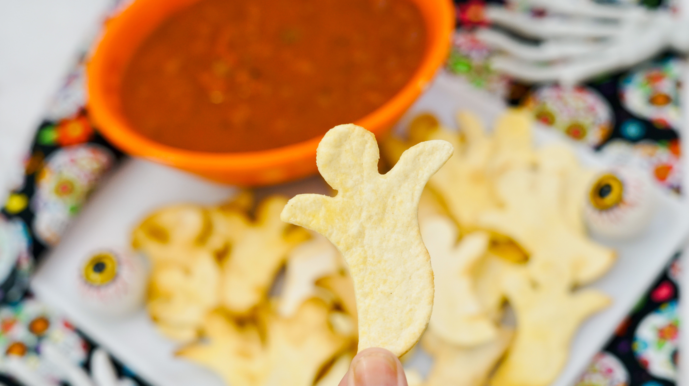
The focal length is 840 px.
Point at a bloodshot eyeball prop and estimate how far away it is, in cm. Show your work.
Location: (620, 203)
Opposite edges: (594, 233), (645, 175)
Span in pixels = sqrt((645 - 594)^2 + (233 - 175)^2) = 77 px
Real span ≈ 3.2 cm
Distance from the camera = focal length * real span / span in pixels = 840 * 3.2 / 77 = 34.9 cm
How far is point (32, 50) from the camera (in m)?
0.499
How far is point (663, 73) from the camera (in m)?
0.414
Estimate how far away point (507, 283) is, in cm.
34.6
